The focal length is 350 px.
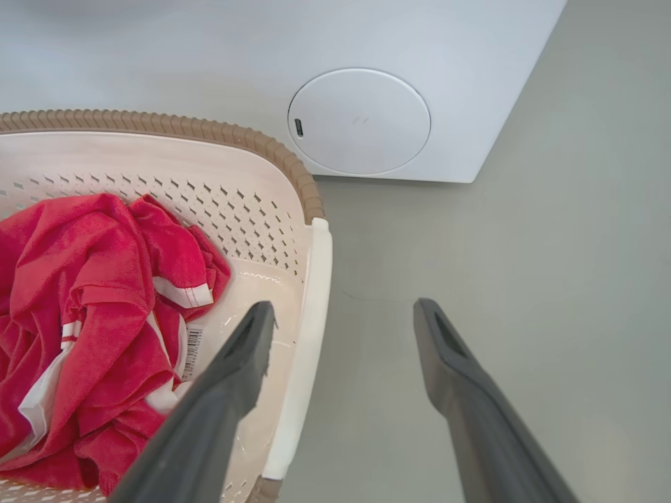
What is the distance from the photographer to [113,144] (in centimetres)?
23.1

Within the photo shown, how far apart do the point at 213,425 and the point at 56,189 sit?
281 millimetres

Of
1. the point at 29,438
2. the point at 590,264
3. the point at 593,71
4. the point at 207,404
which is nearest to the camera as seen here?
the point at 207,404

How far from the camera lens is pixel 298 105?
0.923ft

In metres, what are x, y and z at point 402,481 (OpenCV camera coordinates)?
(0.050, 0.173, 0.243)

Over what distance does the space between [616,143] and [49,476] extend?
1.890ft

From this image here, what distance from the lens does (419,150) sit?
31.6 cm

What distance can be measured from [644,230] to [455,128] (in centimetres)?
21.6

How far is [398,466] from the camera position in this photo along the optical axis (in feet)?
0.811

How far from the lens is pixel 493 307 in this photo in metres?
0.299

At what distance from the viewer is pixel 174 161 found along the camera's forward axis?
0.238 m

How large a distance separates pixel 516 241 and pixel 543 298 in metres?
0.059

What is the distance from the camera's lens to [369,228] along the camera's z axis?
0.338 m

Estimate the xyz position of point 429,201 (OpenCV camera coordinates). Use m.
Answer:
(0.095, -0.050, 0.351)

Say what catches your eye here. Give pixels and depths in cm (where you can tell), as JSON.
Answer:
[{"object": "round cover", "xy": [358, 122], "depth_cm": 29.3}, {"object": "handle", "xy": [310, 335]}]

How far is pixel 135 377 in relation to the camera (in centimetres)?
22.6

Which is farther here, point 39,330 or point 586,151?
point 586,151
